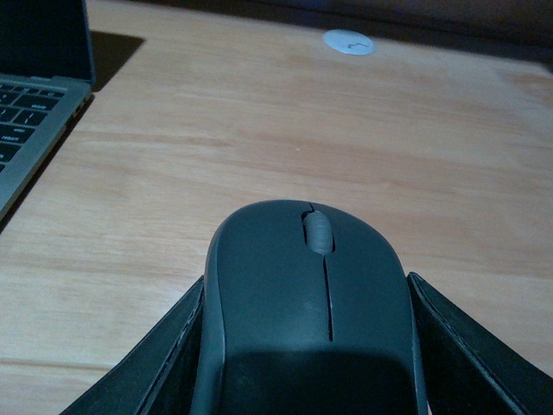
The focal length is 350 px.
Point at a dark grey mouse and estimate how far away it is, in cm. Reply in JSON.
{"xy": [311, 303], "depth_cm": 7.6}
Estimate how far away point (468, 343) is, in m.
0.070
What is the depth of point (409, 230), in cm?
25.3
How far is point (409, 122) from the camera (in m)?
0.360
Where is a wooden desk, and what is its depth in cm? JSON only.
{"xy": [260, 130], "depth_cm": 31.0}
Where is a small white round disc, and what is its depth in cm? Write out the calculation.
Location: (350, 41)
Edge pixels: (323, 38), (375, 46)
Apparent span = √((375 − 323)² + (46 − 38)²) = 53 px
Actual span ≈ 7.4 cm
Distance from the camera = focal length × actual span / apparent span = 350 × 7.4 / 53 = 48.9 cm
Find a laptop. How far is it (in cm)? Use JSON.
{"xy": [34, 96], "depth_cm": 27.7}
